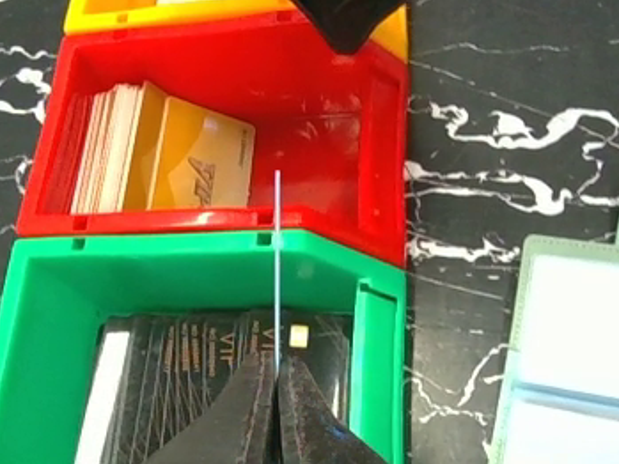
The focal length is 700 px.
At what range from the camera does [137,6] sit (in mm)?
431

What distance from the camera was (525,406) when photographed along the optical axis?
309mm

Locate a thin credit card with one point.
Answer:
[279, 252]

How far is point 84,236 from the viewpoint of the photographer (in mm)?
321

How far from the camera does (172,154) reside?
1.227ft

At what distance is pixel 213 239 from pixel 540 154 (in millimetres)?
186

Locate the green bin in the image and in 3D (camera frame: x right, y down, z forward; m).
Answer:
(48,356), at (-0.128, 0.061, 0.333)

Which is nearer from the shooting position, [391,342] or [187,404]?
[391,342]

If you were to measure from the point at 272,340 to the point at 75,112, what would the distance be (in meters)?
0.16

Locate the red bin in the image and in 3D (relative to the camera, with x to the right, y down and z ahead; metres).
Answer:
[227, 222], at (-0.036, -0.004, 0.303)

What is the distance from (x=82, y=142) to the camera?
36.2 centimetres

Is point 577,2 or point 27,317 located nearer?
point 27,317

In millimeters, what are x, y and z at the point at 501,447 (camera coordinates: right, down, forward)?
(87, 98, 312)

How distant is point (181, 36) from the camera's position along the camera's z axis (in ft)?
1.18

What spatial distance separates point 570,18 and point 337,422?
0.38 meters

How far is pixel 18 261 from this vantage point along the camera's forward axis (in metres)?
0.32

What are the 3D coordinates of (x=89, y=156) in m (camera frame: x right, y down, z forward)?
(-0.113, -0.039, 0.358)

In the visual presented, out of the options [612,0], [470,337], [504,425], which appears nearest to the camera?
[504,425]

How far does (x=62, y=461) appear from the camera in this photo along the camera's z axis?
13.23 inches

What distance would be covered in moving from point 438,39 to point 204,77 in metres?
0.14
